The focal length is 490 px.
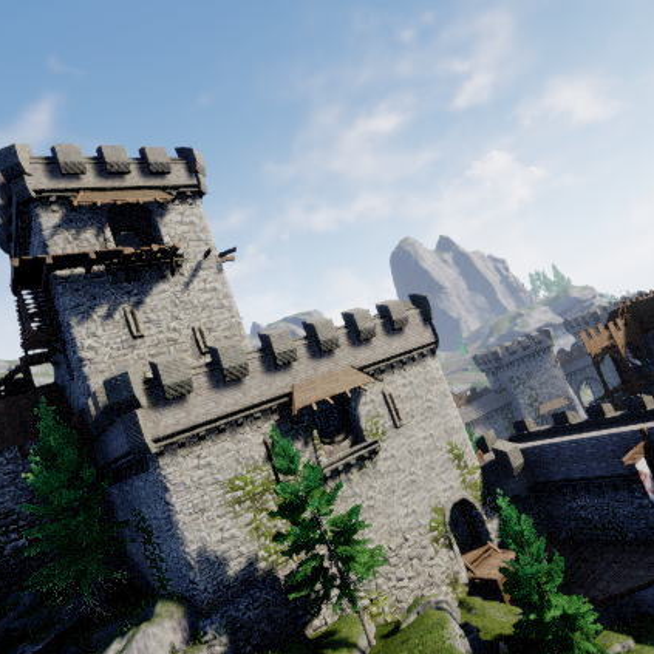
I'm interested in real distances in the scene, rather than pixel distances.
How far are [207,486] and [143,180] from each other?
20.3 m

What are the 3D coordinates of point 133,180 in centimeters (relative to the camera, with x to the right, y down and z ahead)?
(-1223, -954, 3350)

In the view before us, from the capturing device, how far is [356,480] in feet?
95.0

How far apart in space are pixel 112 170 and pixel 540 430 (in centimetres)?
3546

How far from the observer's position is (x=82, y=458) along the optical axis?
30.2 m

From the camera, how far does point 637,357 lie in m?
49.9

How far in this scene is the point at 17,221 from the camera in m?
33.1

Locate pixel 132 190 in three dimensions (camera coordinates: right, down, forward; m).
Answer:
(-12.25, -8.79, 33.34)

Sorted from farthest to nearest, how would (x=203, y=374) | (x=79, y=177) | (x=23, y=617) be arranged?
(x=79, y=177) > (x=23, y=617) > (x=203, y=374)

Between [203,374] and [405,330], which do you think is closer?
[203,374]

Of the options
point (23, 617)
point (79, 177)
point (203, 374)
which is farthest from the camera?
point (79, 177)

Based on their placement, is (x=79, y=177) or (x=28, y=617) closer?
(x=28, y=617)

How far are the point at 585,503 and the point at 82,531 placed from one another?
1191 inches

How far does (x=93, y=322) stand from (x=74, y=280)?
267cm

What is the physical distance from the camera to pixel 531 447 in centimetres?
3384

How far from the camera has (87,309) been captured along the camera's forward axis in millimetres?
30267

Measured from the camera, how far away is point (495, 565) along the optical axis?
3001 centimetres

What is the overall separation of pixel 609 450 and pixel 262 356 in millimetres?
21908

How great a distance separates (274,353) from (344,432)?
21.7 ft

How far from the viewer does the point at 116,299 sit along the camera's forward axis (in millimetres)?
31206

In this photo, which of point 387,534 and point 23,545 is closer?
point 387,534

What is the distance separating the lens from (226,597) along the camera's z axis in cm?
2398

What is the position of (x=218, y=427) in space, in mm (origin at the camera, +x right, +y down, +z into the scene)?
(-5224, 5002, 25879)
